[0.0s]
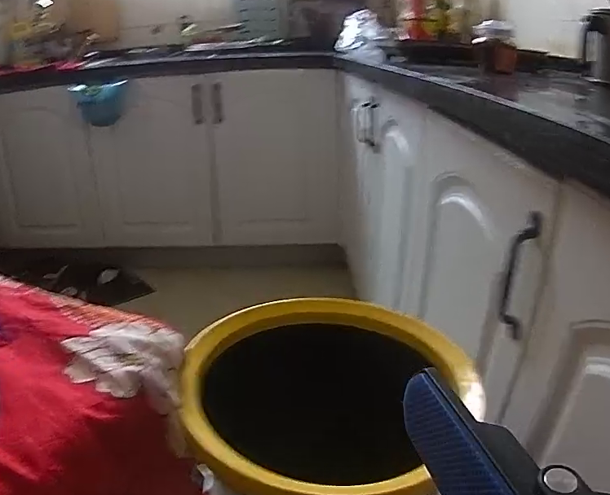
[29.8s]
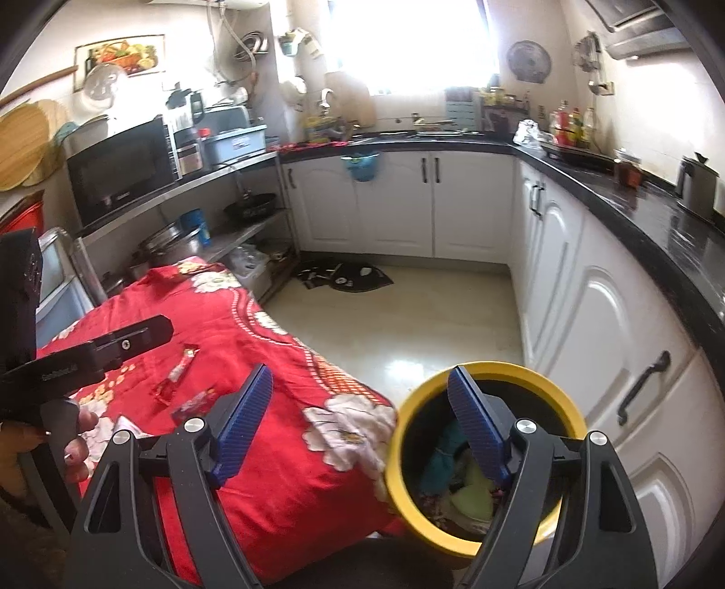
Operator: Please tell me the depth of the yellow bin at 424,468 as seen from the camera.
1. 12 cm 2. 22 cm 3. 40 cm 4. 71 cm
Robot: 3
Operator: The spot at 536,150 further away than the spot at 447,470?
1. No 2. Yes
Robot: 2
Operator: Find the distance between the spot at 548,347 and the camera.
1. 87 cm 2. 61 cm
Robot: 2
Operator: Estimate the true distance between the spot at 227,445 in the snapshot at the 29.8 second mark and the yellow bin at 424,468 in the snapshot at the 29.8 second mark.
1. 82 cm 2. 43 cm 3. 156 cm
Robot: 2
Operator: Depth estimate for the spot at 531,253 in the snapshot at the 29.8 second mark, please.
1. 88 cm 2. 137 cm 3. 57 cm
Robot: 1
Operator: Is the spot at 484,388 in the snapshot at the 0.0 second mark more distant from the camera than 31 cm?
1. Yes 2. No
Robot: 1
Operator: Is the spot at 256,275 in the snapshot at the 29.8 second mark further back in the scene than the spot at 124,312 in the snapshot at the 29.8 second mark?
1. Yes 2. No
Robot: 1
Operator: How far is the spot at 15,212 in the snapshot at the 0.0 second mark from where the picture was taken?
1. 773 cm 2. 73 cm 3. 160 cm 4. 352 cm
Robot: 3
